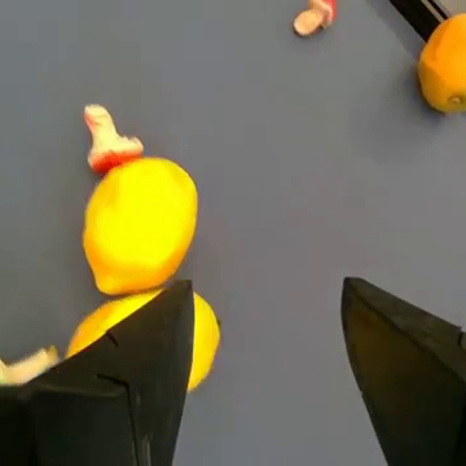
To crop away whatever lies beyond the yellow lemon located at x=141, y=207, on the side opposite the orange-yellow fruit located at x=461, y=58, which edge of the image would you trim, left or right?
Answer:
Left.
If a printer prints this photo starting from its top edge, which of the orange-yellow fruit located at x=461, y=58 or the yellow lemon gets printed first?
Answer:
The orange-yellow fruit.
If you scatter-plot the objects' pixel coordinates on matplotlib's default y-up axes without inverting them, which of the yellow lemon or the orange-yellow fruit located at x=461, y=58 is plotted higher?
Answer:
The yellow lemon.
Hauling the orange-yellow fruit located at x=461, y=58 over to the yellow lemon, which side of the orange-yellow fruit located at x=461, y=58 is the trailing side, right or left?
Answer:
Right.
